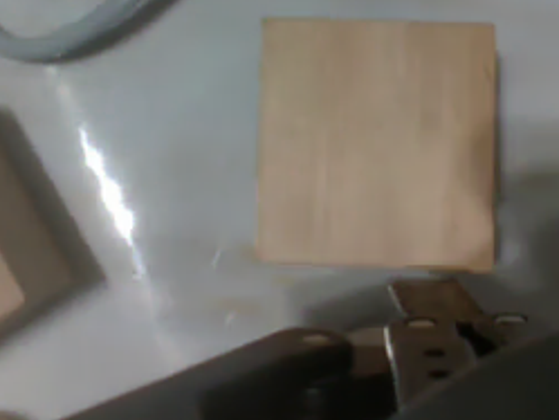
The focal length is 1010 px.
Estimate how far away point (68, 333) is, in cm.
30.3
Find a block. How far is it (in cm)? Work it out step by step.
Pixel: (378, 88)
Opposite edges: (374, 266), (380, 23)
Span in pixels = √((380 − 374)² + (266 − 23)²) = 243 px
Physical span ≈ 5.9 cm
Distance from the camera = focal length × physical span ÷ span in pixels = 1010 × 5.9 ÷ 243 = 24.5 cm
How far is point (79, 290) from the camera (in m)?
0.30
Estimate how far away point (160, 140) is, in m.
0.31
